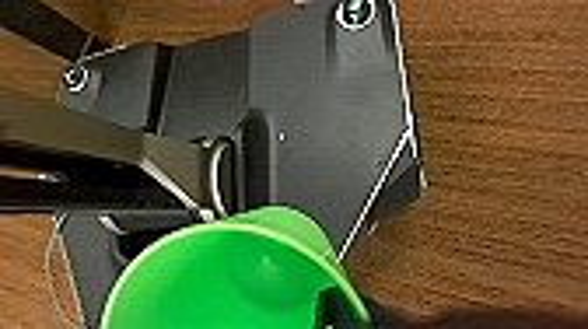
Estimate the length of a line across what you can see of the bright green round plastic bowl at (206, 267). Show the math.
Real span ≈ 8.6 cm
Edge pixels: (127, 267), (341, 267)
Span in the image = 341 - 127 = 214 px
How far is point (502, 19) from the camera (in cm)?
67.0
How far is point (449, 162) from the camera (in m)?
0.659
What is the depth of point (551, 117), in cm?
62.2
